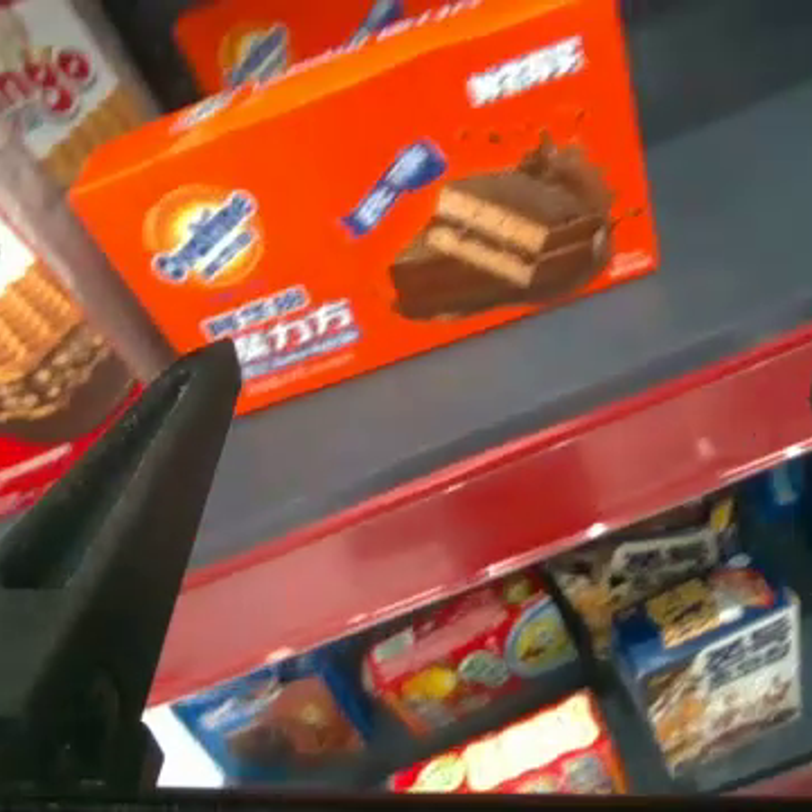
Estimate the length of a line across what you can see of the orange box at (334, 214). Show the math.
Actual span ≈ 17.1 cm
Edge pixels: (130, 287), (634, 108)
Span in the image = √((634 − 130)² + (287 − 108)²) = 535 px
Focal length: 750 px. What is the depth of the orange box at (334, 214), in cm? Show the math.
Distance from the camera = focal length × actual span / span in the image = 750 × 17.1 / 535 = 24.0 cm
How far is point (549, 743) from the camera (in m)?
0.470
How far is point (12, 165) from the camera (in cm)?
23.4
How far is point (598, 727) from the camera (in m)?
0.474
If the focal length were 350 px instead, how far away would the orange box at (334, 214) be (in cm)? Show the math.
Distance from the camera = focal length × actual span / span in the image = 350 × 17.1 / 535 = 11.2 cm
